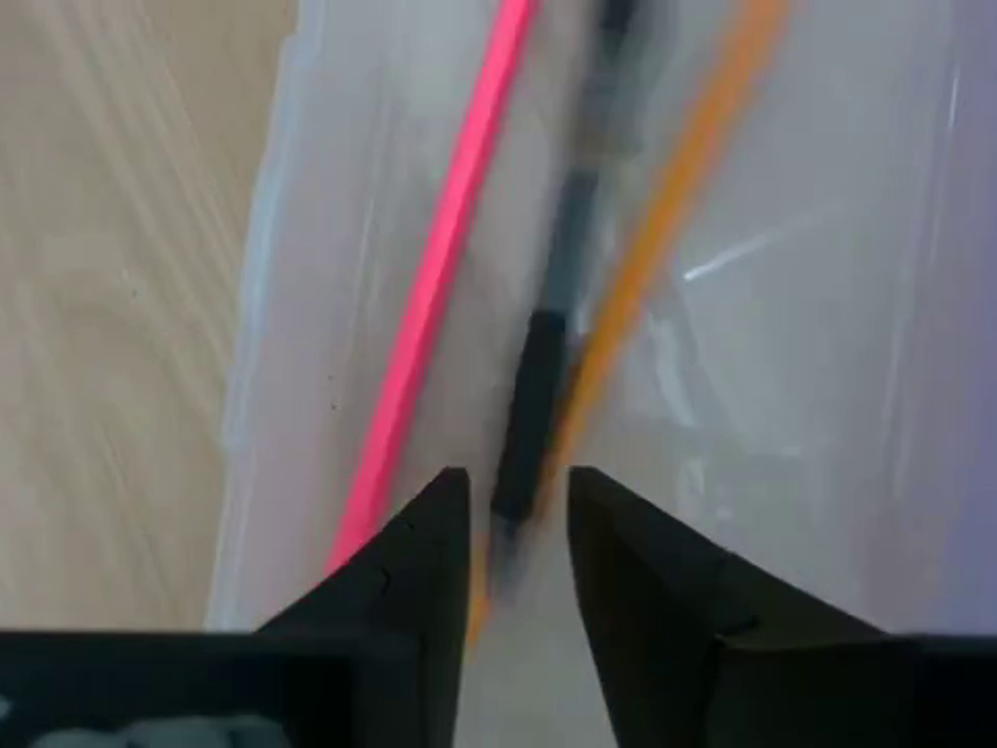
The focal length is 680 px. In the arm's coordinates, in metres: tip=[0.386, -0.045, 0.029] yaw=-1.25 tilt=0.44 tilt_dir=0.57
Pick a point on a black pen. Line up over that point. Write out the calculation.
Black pen: pixel (536, 375)
Going straight down, the gripper lands at: (519, 477)
Gap right in the picture ≈ 0.003 m
Gap up in the picture ≈ 0.022 m
Picture right, in the arm's axes = (cos(yaw), sin(yaw)) = (cos(-1.25), sin(-1.25)) = (0.315, -0.949)
Picture up, in the arm's axes = (-sin(yaw), cos(yaw)) = (0.949, 0.315)
Move = gap right × picture right + gap up × picture up = 0.003 × (0.315, -0.949) + 0.022 × (0.949, 0.315) = (0.022, 0.004) m
New position = tip + move = (0.386, -0.045) + (0.022, 0.004) = (0.408, -0.041) m
Distance to move = √(0.022² + 0.004²) = 0.022 m
Lined up already (within 0.02 m)? 0.022 ≥ 0.02, so no
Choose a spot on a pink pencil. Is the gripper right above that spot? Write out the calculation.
Pink pencil: pixel (433, 291)
Going straight down, the gripper lands at: (519, 477)
Gap right in the picture ≈ -0.018 m
Gap up in the picture ≈ 0.040 m
Picture right, in the arm's axes = (cos(yaw), sin(yaw)) = (cos(-1.25), sin(-1.25)) = (0.315, -0.949)
Picture up, in the arm's axes = (-sin(yaw), cos(yaw)) = (0.949, 0.315)
Move = gap right × picture right + gap up × picture up = -0.018 × (0.315, -0.949) + 0.040 × (0.949, 0.315) = (0.032, 0.030) m
New position = tip + move = (0.386, -0.045) + (0.032, 0.030) = (0.418, -0.015) m
Distance to move = √(0.032² + 0.030²) = 0.044 m
Lined up (within 0.02 m)? 0.044 ≥ 0.02, so no
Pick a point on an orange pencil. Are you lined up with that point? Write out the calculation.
Orange pencil: pixel (667, 208)
Going straight down, the gripper lands at: (519, 477)
Gap right in the picture ≈ 0.032 m
Gap up in the picture ≈ 0.058 m
Picture right, in the arm's axes = (cos(yaw), sin(yaw)) = (cos(-1.25), sin(-1.25)) = (0.315, -0.949)
Picture up, in the arm's axes = (-sin(yaw), cos(yaw)) = (0.949, 0.315)
Move = gap right × picture right + gap up × picture up = 0.032 × (0.315, -0.949) + 0.058 × (0.949, 0.315) = (0.065, -0.012) m
New position = tip + move = (0.386, -0.045) + (0.065, -0.012) = (0.451, -0.057) m
Distance to move = √(0.065² + (-0.012)²) = 0.066 m
Lined up (within 0.02 m)? 0.066 ≥ 0.02, so no
